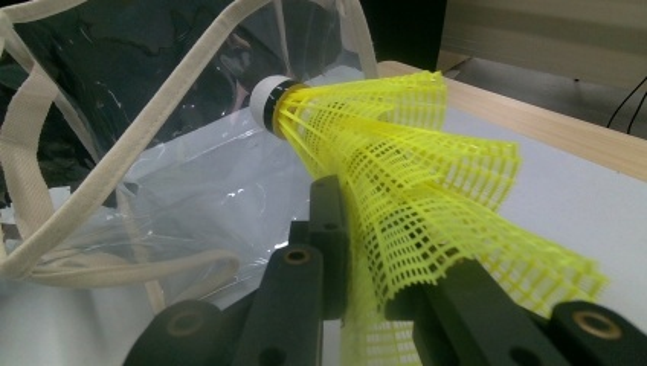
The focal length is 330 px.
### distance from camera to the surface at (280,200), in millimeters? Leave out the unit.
326

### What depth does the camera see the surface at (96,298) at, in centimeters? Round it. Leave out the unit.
27

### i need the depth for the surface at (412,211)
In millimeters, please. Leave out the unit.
81

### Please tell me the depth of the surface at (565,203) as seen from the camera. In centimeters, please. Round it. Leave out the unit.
28

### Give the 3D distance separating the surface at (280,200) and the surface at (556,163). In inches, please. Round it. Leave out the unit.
10

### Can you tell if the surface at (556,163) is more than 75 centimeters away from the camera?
no

